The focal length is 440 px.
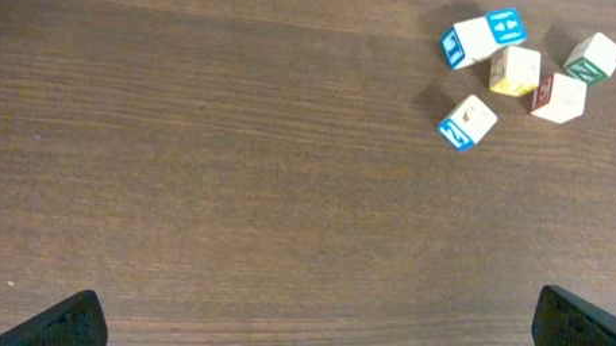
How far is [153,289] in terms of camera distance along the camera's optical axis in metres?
0.329

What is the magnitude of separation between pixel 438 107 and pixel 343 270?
0.163m

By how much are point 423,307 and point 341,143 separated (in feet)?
0.480

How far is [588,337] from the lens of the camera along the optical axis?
0.076 metres

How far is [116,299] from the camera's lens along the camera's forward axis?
32.6 cm

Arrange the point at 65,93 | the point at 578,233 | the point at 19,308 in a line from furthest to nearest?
the point at 578,233 > the point at 65,93 > the point at 19,308

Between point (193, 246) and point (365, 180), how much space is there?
0.474 feet

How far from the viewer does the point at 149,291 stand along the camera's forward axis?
329mm

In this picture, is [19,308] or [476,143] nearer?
[19,308]

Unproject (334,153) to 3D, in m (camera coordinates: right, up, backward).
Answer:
(0.022, 0.016, -0.363)

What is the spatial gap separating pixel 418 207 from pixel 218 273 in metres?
0.167

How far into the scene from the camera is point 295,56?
37.5 centimetres

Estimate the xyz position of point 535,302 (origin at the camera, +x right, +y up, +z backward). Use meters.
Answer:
(0.187, -0.106, -0.356)

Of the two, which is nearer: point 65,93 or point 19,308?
point 19,308

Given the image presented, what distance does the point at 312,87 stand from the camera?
1.218ft

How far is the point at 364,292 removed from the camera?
344 millimetres

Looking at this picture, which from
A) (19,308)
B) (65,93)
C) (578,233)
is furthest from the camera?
(578,233)

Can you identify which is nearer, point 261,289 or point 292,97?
point 261,289

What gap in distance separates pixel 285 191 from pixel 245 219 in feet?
0.127

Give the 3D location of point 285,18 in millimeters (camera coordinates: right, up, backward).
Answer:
(-19, 136, -381)

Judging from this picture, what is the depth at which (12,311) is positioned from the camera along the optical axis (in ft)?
1.040

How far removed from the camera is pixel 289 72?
1.219 feet

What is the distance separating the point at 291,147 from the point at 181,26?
0.139 m
